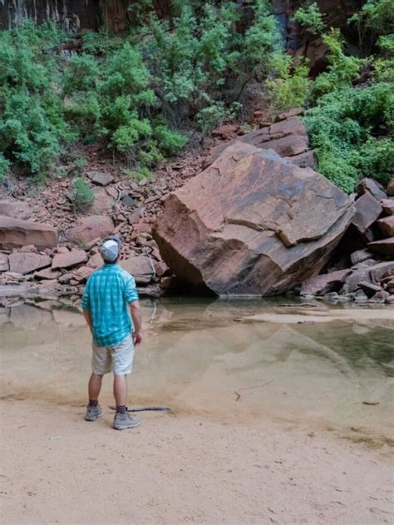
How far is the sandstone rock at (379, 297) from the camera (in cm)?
920.3
